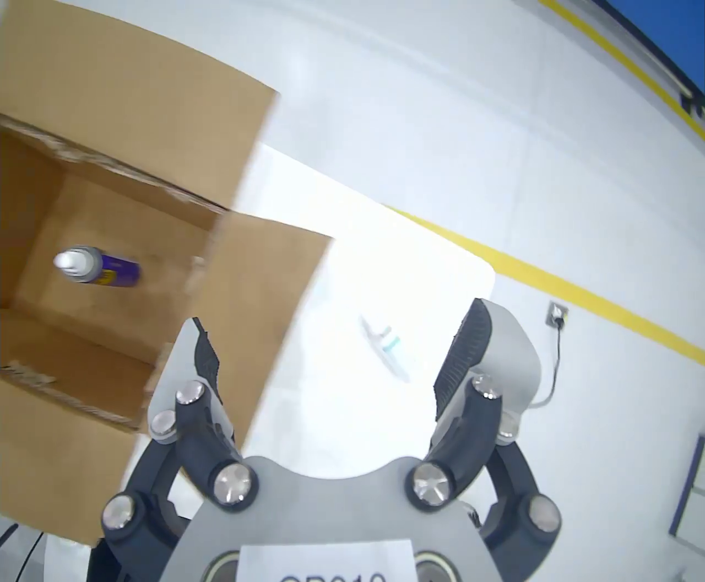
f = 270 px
Who's farther from the camera here, the spot at column 317, row 328 or the spot at column 457, row 65? The spot at column 457, row 65.
What's the distance from my viewpoint to the table at column 342, row 266? 44.3 cm.
From this vantage point, how far off is the spot at column 389, row 267? 45.8 cm.
Quick one: depth of the spot at column 65, row 193? 34.6 cm.
Check whether the distance from the camera to the spot at column 304, row 368 exceeds 21 cm. Yes.
How far from the spot at column 304, row 368 is the spot at column 317, row 328? 6.6 cm.
From this vantage point, how far off is the spot at column 192, row 129? 24.1 cm.
